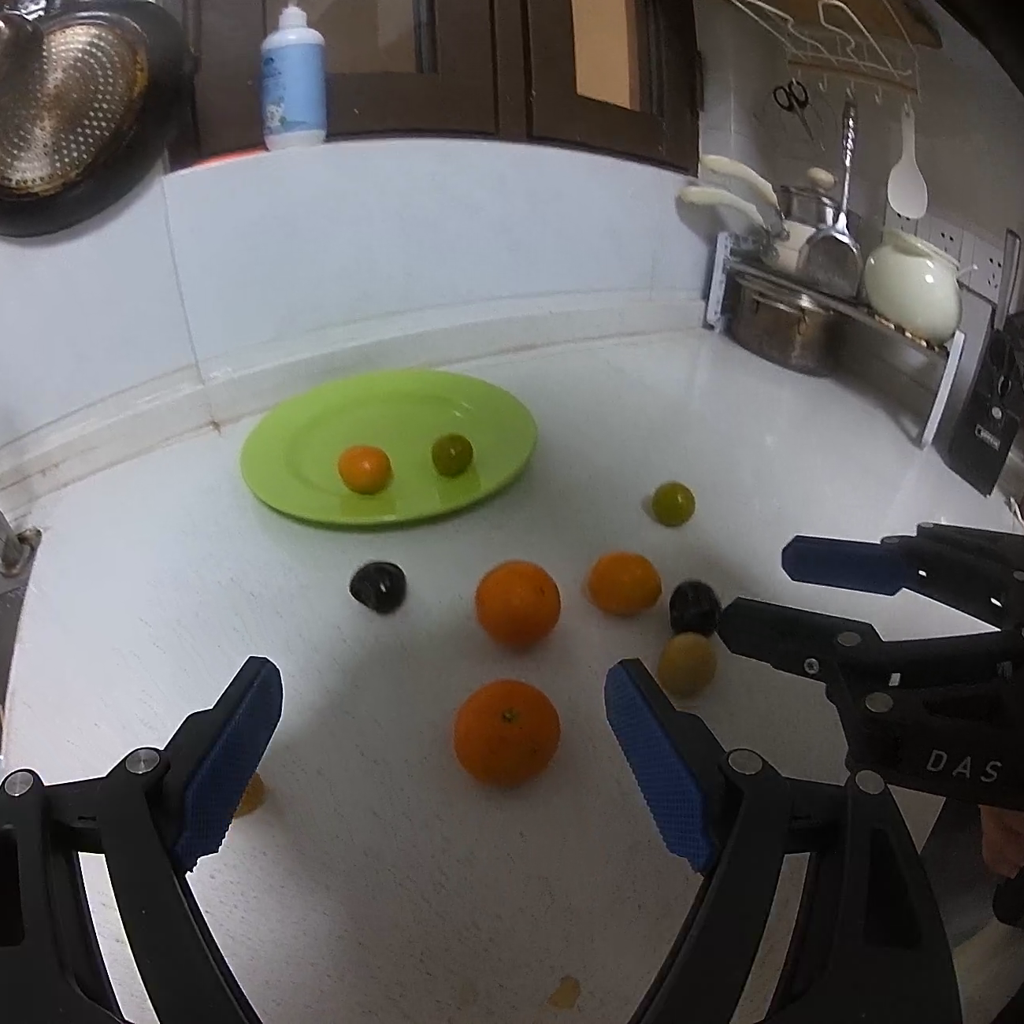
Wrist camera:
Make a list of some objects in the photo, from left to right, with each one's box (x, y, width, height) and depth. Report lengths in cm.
- yellow-brown round fruit: [233, 772, 33, 47], 16.1 cm
- green plate: [239, 370, 297, 156], 33.9 cm
- black round fruit: [349, 562, 57, 52], 23.1 cm
- green round fruit: [432, 434, 41, 43], 31.2 cm
- yellow-brown round fruit: [585, 551, 77, 66], 22.0 cm
- green round fruit: [651, 481, 45, 47], 27.6 cm
- yellow-brown round fruit: [656, 633, 61, 66], 18.7 cm
- black round fruit: [669, 580, 53, 56], 20.8 cm
- stainless steel pot: [729, 280, 110, 96], 49.8 cm

